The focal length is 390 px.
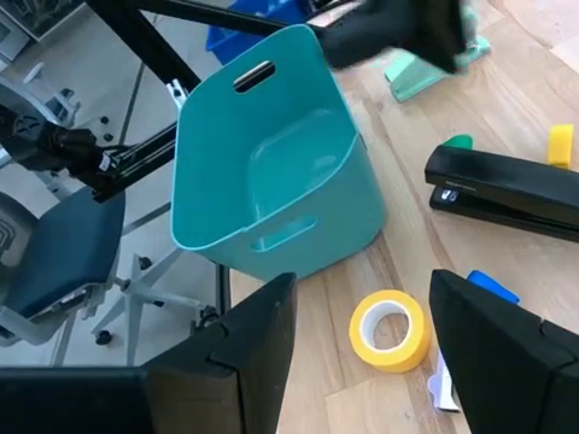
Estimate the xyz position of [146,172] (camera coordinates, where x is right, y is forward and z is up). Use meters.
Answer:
(-0.250, 0.715, 0.078)

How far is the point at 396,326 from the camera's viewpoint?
32.0cm

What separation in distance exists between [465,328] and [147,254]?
2.205m

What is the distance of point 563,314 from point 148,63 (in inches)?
22.69

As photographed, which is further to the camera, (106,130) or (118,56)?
(118,56)

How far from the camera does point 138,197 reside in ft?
8.451

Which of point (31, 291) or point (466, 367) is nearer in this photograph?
point (466, 367)

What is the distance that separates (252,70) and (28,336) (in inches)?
51.15

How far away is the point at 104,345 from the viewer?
1.867 metres

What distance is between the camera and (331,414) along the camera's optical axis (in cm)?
31.2

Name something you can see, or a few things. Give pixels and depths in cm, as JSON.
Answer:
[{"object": "teal bin", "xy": [263, 163], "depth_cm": 55.0}, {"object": "yellow tape roll", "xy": [390, 328], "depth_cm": 32.2}, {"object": "stapler", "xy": [536, 198], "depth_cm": 27.0}]

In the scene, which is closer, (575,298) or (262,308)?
(262,308)

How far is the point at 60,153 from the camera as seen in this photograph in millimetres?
658

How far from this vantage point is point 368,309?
0.318m

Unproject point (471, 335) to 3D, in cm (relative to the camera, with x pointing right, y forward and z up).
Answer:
(3.8, 7.9, -2.5)

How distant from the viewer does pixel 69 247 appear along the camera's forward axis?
4.550 ft

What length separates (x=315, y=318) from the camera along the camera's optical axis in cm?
36.9

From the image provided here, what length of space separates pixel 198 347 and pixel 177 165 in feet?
1.206
